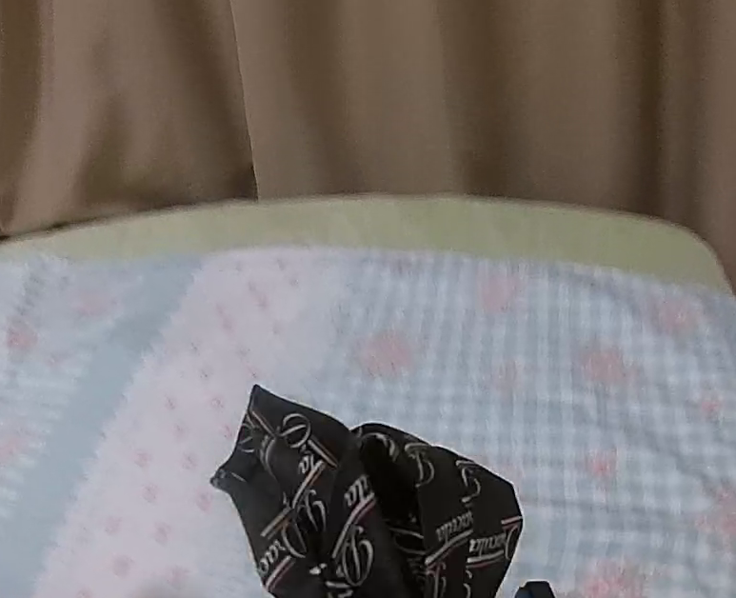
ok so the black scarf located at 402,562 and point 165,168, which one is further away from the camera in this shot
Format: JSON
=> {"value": "point 165,168"}
